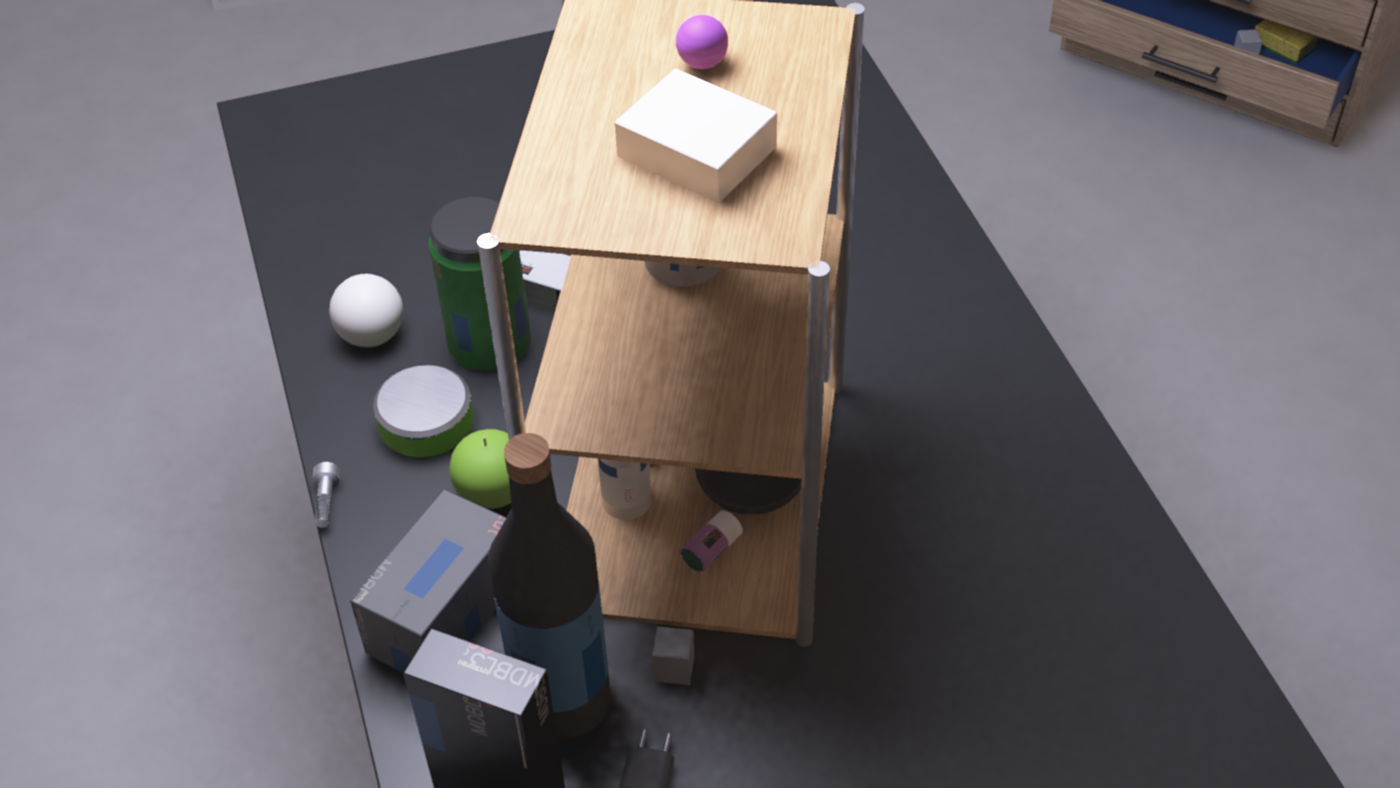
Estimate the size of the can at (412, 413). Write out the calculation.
Real size ≈ 8.4 cm
Edges: (376, 421), (471, 402)
Apparent size = √((471 − 376)² + (421 − 402)²) = 97 px
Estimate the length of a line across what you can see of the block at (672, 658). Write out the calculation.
Real size ≈ 4.4 cm
Edges: (670, 682), (675, 628)
Apparent size = √((675 − 670)² + (682 − 628)²) = 54 px
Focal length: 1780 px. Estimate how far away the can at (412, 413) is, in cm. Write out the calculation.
Depth = focal length × real size / apparent size = 1780 × 8.4 / 97 = 154.1 cm
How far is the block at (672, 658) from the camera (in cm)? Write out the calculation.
Depth = focal length × real size / apparent size = 1780 × 4.4 / 54 = 145.0 cm
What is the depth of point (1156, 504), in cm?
150.8
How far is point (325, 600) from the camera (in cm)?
241.6
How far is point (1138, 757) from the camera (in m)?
1.347
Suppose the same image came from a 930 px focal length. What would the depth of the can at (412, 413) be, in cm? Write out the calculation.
Depth = focal length × real size / apparent size = 930 × 8.4 / 97 = 80.5 cm
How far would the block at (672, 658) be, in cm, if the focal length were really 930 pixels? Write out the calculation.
Depth = focal length × real size / apparent size = 930 × 4.4 / 54 = 75.8 cm
